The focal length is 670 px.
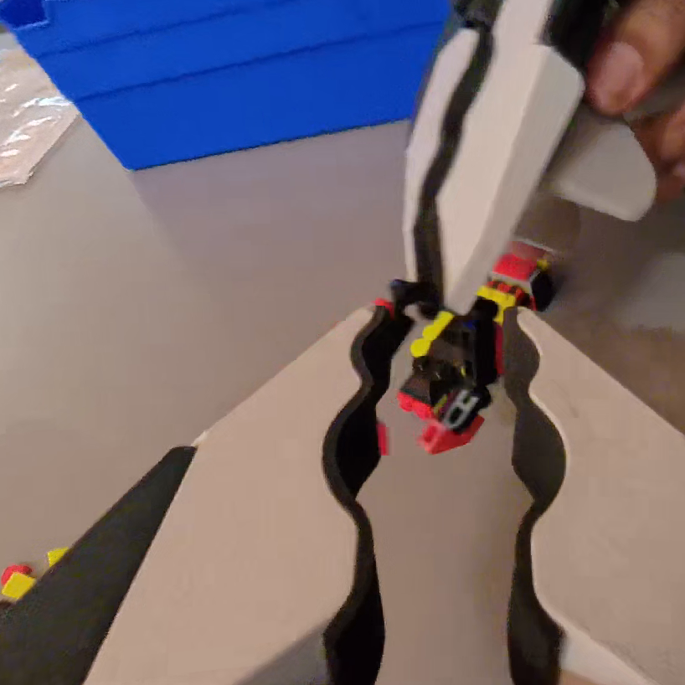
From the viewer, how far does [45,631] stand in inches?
2.93

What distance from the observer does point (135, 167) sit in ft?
1.493

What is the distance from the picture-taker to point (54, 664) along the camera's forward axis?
70 mm

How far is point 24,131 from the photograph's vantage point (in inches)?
21.57

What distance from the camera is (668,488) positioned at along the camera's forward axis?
0.265ft
